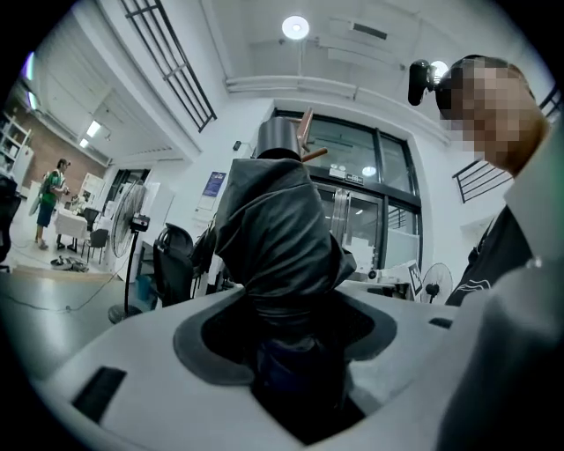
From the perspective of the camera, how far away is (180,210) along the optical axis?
1.835 meters

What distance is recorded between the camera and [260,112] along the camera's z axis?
229.2 centimetres

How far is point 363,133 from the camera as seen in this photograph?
2543 millimetres

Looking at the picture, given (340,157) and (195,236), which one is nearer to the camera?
(195,236)

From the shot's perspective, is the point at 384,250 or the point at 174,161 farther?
the point at 174,161

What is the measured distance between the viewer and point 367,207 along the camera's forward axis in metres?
2.002

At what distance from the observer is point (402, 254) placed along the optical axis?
1.831 meters

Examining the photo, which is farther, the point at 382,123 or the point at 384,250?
the point at 382,123

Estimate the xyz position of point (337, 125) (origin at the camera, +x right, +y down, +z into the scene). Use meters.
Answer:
(1.294, -2.350, 2.610)

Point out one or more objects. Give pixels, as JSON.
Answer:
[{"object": "umbrella", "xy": [278, 228]}]

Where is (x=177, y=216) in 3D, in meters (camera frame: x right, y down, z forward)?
(-1.709, -0.126, 1.816)

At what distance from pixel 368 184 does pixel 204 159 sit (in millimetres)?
2923

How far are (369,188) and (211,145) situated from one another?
9.793 feet

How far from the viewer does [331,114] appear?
2508 millimetres

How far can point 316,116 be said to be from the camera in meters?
2.664

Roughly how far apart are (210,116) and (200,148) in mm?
932

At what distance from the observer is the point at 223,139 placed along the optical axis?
2146mm

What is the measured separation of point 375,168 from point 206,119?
370.1 centimetres
